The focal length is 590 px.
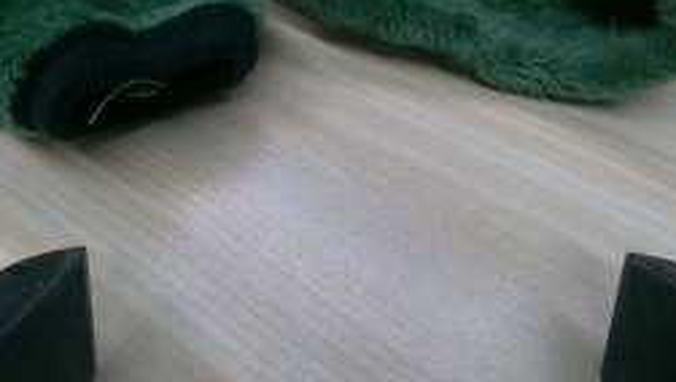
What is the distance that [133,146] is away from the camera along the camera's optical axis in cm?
12.0

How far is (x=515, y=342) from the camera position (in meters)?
0.103

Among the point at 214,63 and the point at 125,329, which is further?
the point at 214,63

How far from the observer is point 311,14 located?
143 mm

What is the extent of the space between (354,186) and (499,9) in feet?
0.185

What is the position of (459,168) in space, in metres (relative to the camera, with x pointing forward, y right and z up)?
(0.122, 0.024, 0.004)

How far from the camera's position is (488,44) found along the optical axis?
0.134 metres

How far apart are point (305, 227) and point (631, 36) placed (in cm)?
8.0

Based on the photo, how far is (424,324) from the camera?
104mm

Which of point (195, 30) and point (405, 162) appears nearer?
point (195, 30)

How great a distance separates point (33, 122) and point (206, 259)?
0.040m

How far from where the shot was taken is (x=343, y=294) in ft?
0.347

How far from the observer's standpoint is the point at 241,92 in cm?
13.0

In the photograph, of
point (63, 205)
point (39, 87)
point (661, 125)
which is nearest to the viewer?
point (39, 87)

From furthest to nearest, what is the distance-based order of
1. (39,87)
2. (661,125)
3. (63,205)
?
(661,125)
(63,205)
(39,87)

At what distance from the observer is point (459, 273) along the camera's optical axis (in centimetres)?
11.0

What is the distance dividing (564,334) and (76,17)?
9.9cm

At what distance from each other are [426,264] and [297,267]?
2.4 centimetres

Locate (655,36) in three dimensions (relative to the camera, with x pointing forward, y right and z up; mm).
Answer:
(127, 64, 31)

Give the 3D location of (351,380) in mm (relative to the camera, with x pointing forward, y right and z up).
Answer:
(97, 2, -32)

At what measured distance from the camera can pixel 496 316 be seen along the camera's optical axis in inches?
4.16

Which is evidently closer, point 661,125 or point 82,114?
point 82,114

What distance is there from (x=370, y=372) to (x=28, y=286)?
5.6 cm
